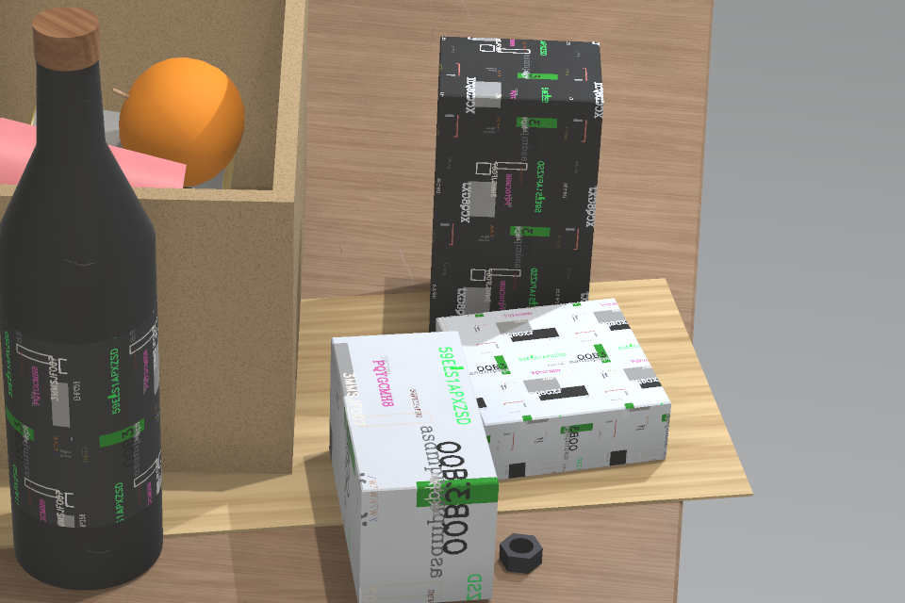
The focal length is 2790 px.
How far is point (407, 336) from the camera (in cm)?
146.5
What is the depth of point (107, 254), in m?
1.298
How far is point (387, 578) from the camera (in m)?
1.385
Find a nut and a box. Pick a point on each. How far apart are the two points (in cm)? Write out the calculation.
Nut: pixel (520, 553), depth: about 143.8 cm
Box: pixel (514, 173), depth: about 152.8 cm
Offset across the image: about 20.0 cm
Depth offset = 152.8 - 143.8 = 9.0 cm
Distance = sqrt(offset across the image^2 + depth offset^2) = sqrt(20.0^2 + 9.0^2) = 21.9 cm
